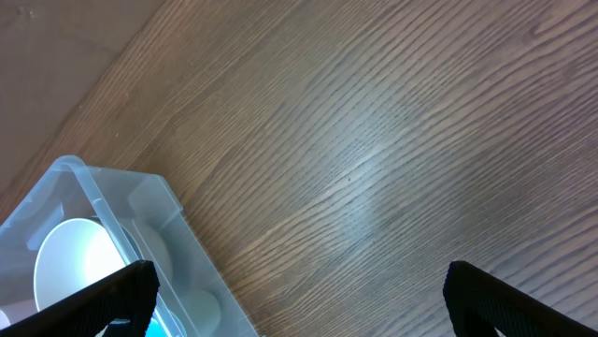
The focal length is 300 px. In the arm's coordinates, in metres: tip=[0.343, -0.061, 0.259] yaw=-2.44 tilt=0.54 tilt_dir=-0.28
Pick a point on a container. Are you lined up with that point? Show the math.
Container: at (123, 197)
Where the gripper would land: (371, 201)
Gap right in the image ≈ -0.290 m
Gap up in the image ≈ 0.000 m
Image right, in the arm's axes = (cos(yaw), sin(yaw)) = (cos(-2.44), sin(-2.44)) = (-0.764, -0.645)
Image up, in the arm's axes = (-sin(yaw), cos(yaw)) = (0.645, -0.764)
Move = gap right · image right + gap up · image up = -0.290 · (-0.764, -0.645) + 0.000 · (0.645, -0.764) = (0.222, 0.187) m
Goal = tip + move = (0.343, -0.061) + (0.222, 0.187) = (0.565, 0.126) m
Length of the move = √(0.222² + 0.187²) = 0.290 m
Lined up (within 0.02 m)? 0.290 ≥ 0.02, so no
